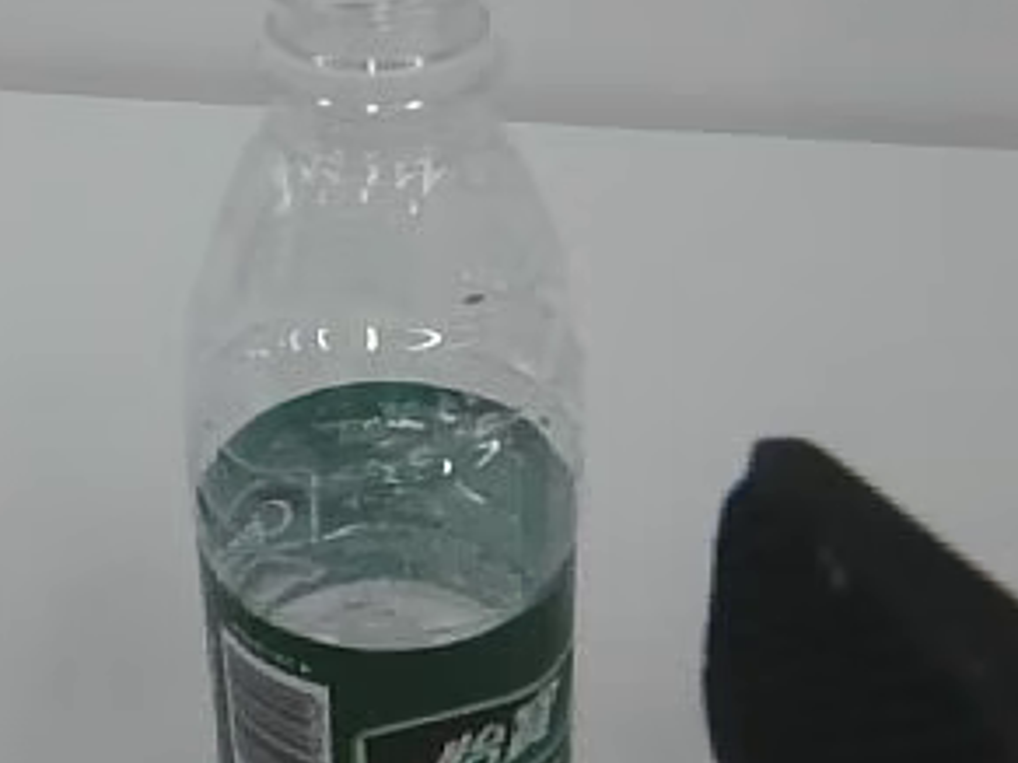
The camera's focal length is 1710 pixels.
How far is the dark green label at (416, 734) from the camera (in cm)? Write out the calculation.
True span ≈ 5.5 cm
Edge pixels: (218, 731), (568, 738)
Span in pixels = sqrt((568 - 218)^2 + (738 - 731)^2) = 350 px
Depth = focal length * true span / span in pixels = 1710 * 5.5 / 350 = 26.9 cm
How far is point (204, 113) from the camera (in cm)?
55.3
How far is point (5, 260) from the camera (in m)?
0.48
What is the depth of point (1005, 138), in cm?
53.4
